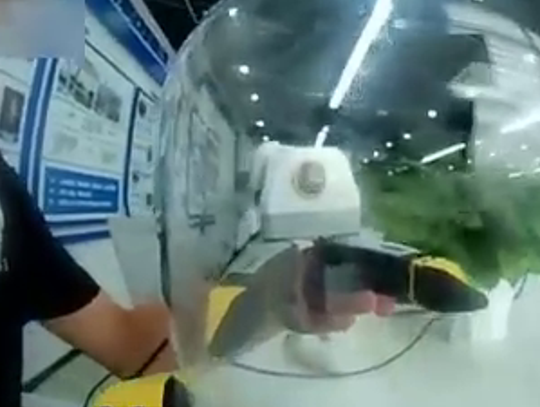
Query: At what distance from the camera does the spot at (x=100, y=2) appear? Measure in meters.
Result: 2.119 meters
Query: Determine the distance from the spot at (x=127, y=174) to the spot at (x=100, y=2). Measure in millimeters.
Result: 1366 millimeters
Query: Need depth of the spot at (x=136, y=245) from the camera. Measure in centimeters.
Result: 122.9 centimeters
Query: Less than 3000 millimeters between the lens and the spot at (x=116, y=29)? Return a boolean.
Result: True
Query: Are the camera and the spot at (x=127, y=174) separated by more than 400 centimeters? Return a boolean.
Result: False
